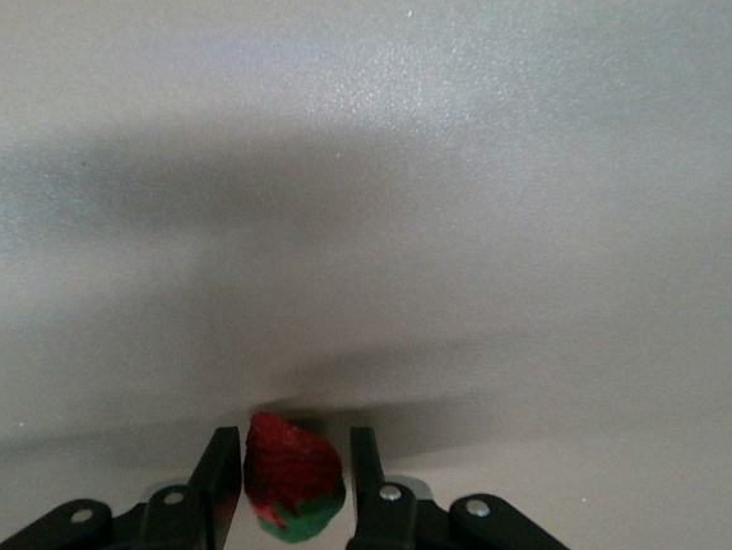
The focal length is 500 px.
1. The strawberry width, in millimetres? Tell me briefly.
29 mm
